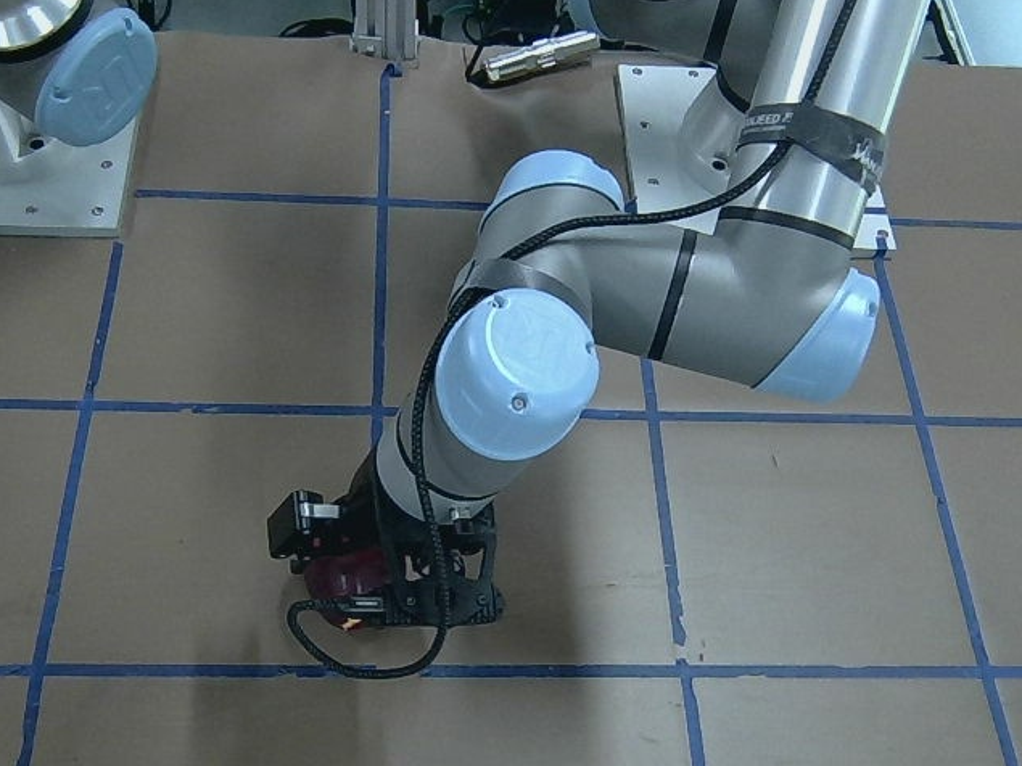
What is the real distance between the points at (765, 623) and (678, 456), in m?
0.163
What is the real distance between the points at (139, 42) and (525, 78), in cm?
43.4
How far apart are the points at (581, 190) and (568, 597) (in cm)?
36.9
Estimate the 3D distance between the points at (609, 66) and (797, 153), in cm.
67.8
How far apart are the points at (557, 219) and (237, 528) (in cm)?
42.1
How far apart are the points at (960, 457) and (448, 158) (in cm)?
56.4
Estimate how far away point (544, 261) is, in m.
0.596
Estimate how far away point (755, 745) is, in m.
0.838
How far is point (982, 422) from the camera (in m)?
0.993
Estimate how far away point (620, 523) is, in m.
0.932
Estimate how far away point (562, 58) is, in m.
1.191
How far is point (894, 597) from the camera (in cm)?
90.5
